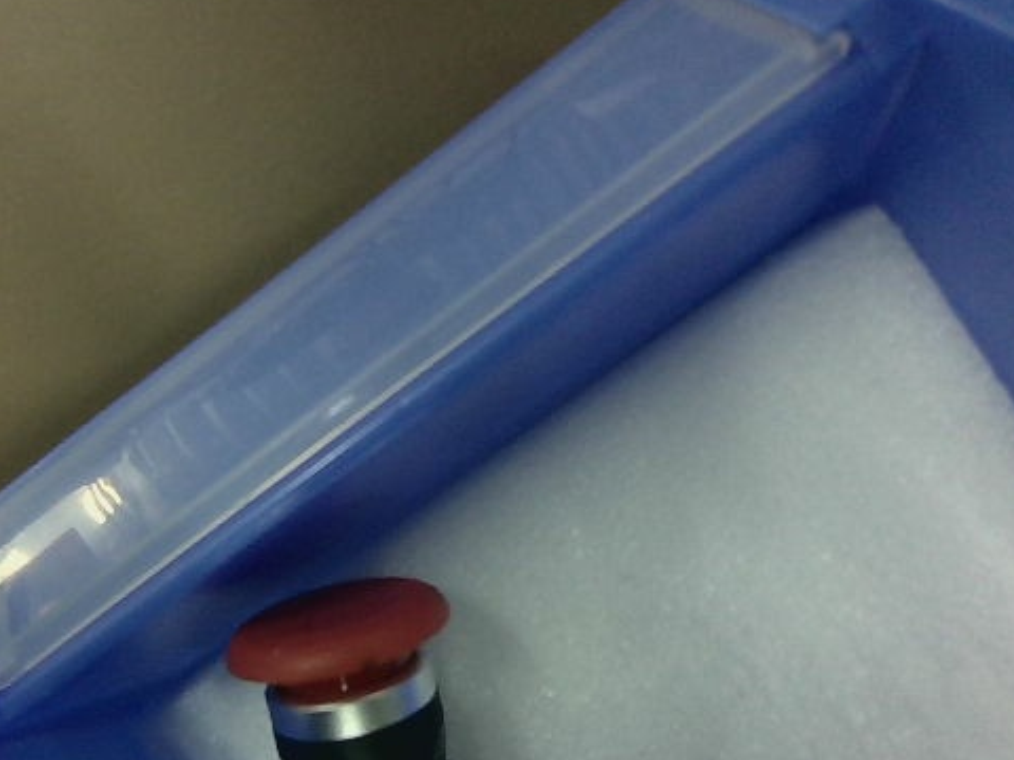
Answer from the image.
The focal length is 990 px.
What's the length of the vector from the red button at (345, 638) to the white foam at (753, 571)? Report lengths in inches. Estimated: 3.4 in.
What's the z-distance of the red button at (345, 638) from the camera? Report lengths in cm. That's 15.6 cm.
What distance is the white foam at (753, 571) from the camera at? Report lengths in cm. Somewhere near 19.3 cm.
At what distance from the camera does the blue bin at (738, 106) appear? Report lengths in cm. About 13.8 cm.
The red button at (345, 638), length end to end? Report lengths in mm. Probably 37 mm.
